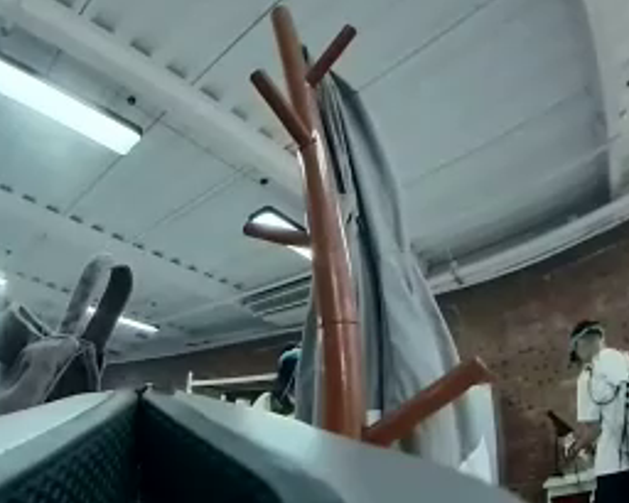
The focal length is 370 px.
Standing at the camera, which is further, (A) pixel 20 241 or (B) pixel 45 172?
(A) pixel 20 241

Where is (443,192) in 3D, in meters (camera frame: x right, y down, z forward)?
(1.033, -0.439, 3.126)

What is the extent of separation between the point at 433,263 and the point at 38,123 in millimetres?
3936

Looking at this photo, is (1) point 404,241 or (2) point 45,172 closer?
(1) point 404,241

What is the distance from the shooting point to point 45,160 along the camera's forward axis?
2.15 m

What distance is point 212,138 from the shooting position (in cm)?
224.5

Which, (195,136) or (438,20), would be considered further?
(195,136)

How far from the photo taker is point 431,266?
165.97 inches

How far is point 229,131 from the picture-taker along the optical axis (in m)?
2.04

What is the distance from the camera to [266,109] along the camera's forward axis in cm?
211.6

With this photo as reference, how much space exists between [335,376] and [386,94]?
2.15 m

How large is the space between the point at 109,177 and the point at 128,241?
1033 mm

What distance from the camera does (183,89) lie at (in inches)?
70.72

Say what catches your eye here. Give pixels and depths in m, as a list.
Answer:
- coat stand [330, 280]: 0.326 m

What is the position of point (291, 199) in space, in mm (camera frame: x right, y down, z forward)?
(-171, -399, 2974)

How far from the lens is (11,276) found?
3591 millimetres

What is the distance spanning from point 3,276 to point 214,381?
300.5 cm

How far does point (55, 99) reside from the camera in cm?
135.2
